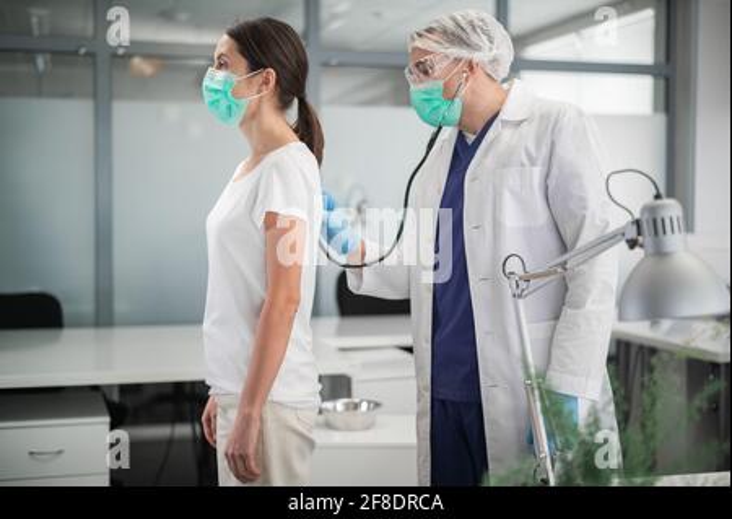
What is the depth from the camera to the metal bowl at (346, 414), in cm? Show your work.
Edge pixels: (319, 408), (380, 407)
True size across the line of sight ≈ 13.3 cm
Size in the image = sqrt((380 - 319)^2 + (408 - 407)^2) = 61 px
Focal length ≈ 910 px
Distance from the camera = focal length * true size / size in the image = 910 * 13.3 / 61 = 198.4 cm
